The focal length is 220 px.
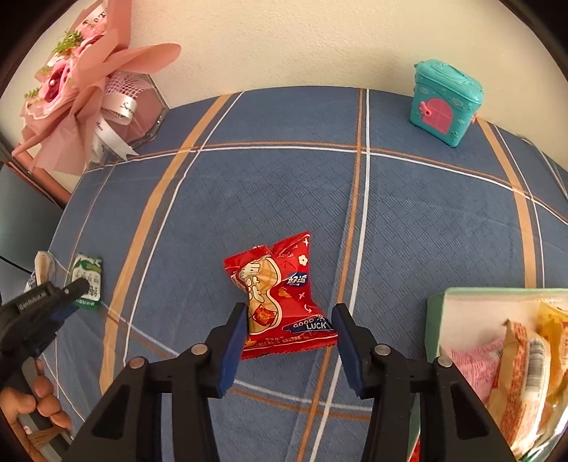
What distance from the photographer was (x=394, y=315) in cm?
13.8

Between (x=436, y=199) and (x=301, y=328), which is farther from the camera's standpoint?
(x=436, y=199)

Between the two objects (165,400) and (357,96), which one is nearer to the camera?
(165,400)

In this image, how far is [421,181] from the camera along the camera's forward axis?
17.0 cm

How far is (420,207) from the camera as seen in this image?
162 millimetres

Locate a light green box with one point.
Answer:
[503,359]

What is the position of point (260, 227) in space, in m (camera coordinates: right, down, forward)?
(-0.023, -0.018, 0.182)

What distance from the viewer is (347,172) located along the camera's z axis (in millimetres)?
187

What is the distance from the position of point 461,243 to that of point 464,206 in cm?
4.2

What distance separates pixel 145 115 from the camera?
26.8cm

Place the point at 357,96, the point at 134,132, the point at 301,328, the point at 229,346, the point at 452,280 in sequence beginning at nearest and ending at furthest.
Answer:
1. the point at 229,346
2. the point at 301,328
3. the point at 452,280
4. the point at 357,96
5. the point at 134,132

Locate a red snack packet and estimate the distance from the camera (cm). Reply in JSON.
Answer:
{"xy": [281, 298], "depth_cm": 10.6}

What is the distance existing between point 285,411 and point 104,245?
29.5cm

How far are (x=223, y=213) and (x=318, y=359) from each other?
14.9cm

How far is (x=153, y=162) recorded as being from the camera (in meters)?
0.26

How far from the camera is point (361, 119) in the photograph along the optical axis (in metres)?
0.21

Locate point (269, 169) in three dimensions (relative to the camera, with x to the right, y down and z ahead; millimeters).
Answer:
(-18, -79, 205)

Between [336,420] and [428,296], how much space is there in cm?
11.4

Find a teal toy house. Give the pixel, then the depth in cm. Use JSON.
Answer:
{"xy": [446, 103], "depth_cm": 14.3}

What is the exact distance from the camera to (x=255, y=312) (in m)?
0.10
